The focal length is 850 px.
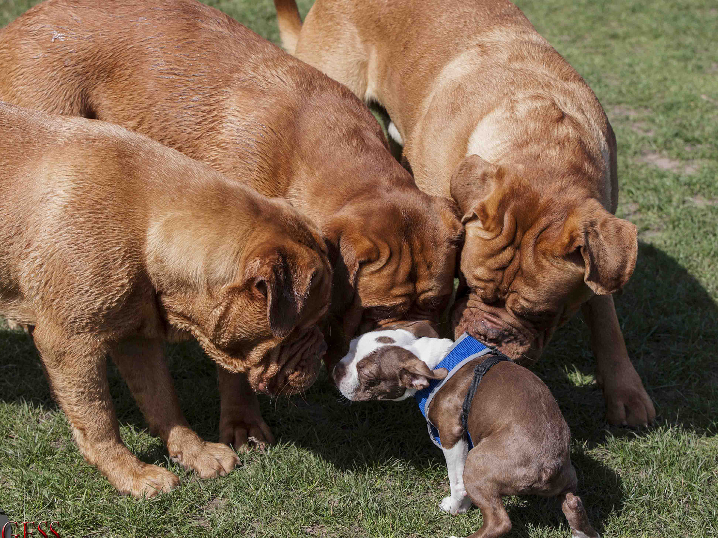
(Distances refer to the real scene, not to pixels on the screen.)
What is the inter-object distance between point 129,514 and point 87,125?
188 centimetres

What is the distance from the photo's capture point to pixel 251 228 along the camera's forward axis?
3.81 metres

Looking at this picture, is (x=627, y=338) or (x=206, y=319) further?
(x=627, y=338)

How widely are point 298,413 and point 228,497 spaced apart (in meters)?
0.85

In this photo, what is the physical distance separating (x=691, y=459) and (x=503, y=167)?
1817mm

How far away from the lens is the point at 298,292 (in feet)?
12.2

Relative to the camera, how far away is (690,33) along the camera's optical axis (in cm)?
1132

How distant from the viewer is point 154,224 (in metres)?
3.85

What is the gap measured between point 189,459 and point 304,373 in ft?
2.48

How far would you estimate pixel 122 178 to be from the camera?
3.90 m

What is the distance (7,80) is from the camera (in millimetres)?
4754

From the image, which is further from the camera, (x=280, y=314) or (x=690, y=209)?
(x=690, y=209)

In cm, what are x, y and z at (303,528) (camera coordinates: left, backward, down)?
(26, -398, 122)

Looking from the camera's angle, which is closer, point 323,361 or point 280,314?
point 280,314

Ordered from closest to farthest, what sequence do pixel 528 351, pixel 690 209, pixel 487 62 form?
pixel 528 351 → pixel 487 62 → pixel 690 209

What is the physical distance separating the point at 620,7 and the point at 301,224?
387 inches

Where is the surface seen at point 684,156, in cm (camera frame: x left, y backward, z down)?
(-306, -796, -106)

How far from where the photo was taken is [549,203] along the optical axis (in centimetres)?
410

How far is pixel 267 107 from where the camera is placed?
4.53m

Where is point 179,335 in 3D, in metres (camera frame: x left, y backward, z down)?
(0.88, -4.13, 0.32)

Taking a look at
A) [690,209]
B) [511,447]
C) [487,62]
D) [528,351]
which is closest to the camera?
[511,447]

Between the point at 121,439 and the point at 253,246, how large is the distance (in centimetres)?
139

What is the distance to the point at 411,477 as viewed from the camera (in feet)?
14.2
